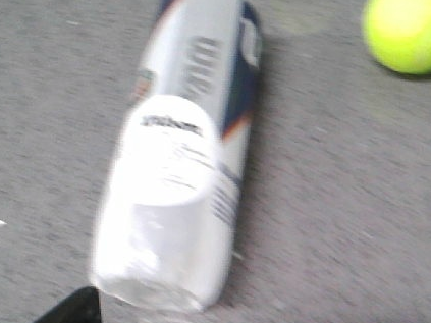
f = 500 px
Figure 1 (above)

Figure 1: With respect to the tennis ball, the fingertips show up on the left side of the frame.
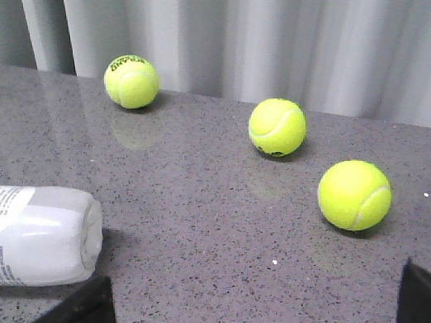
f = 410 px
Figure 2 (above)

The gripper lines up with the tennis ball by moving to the right.
